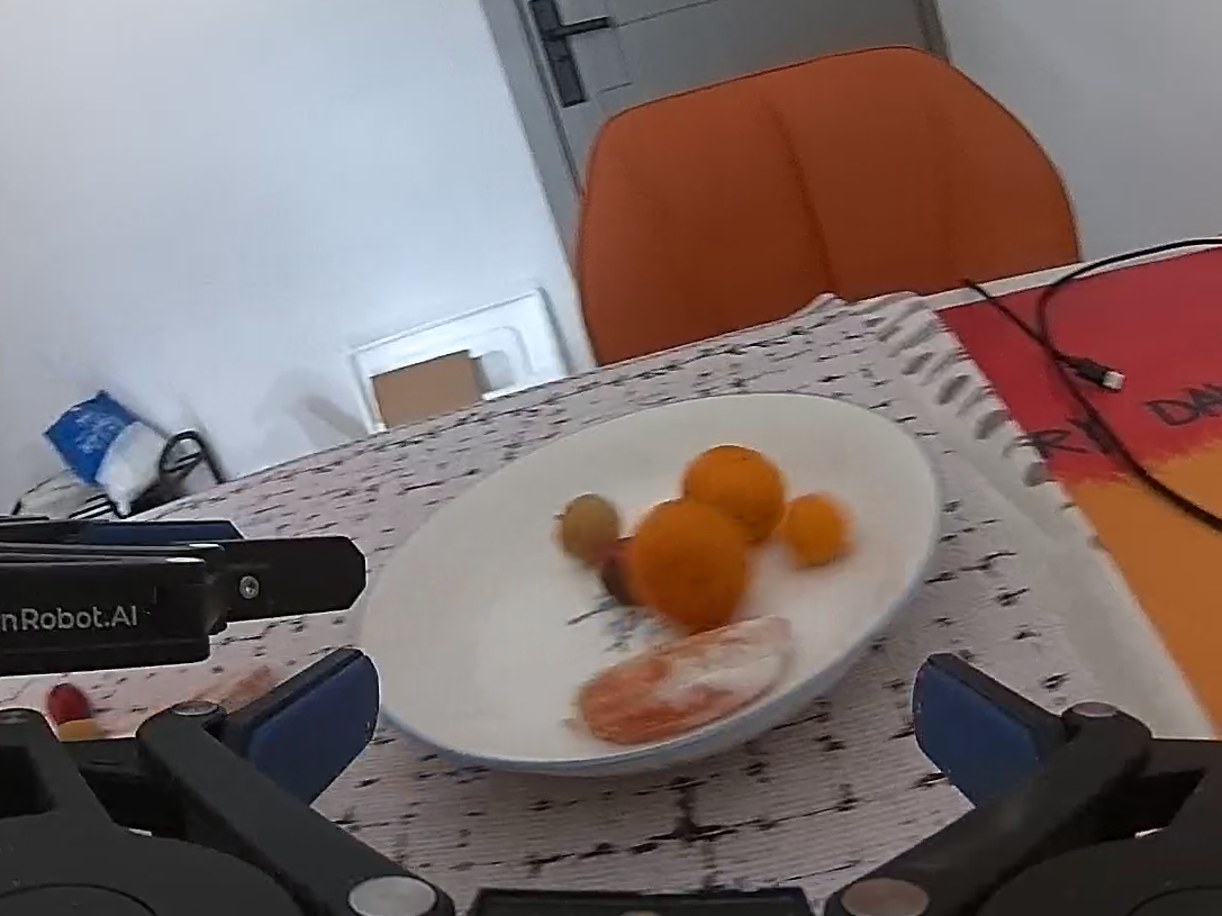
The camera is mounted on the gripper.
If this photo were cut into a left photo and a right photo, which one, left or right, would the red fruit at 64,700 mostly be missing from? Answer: right
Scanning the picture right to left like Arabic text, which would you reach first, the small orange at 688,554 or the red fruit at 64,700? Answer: the small orange
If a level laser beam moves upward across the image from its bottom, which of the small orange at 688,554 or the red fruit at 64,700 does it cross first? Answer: the red fruit
